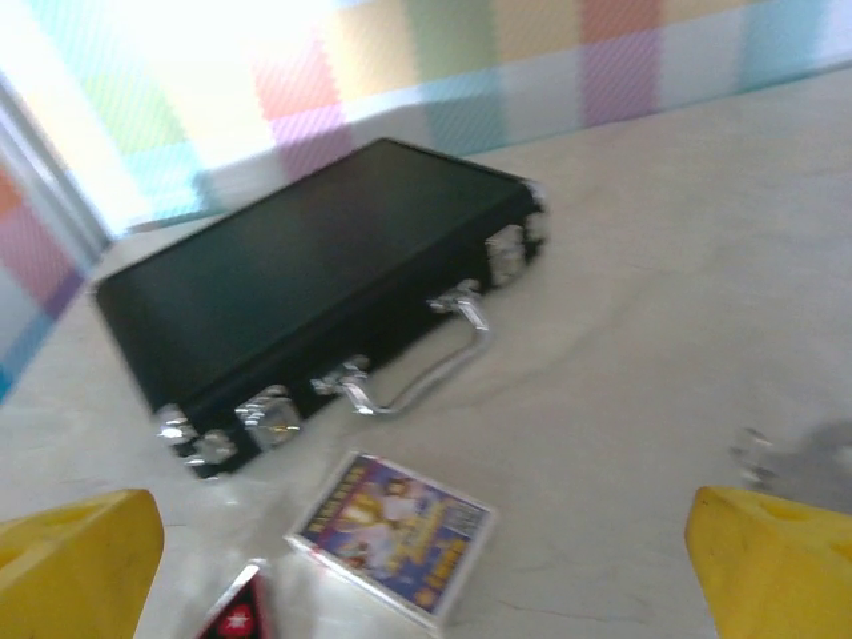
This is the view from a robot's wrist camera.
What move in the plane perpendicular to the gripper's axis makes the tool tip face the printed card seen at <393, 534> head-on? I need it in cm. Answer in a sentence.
It needs 1.2 centimeters left and 12.8 centimeters down.
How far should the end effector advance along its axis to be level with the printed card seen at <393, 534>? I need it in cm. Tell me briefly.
Still 11.1 centimeters.
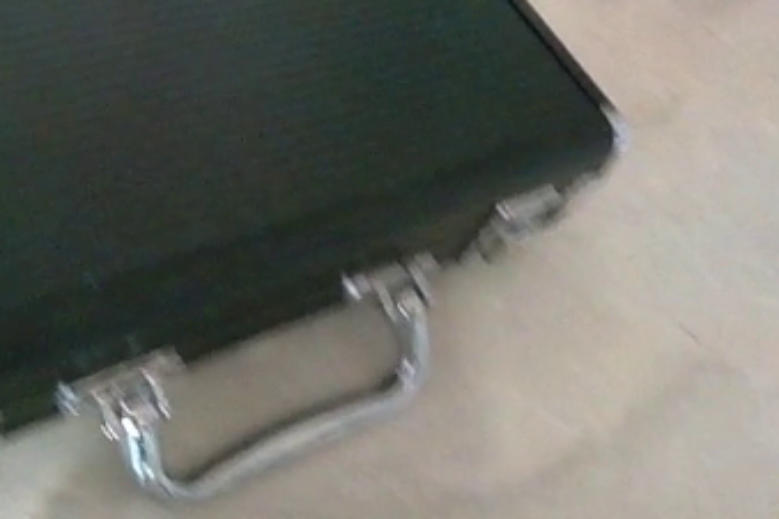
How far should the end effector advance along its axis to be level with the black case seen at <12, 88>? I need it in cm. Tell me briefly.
Still 16.8 centimeters.
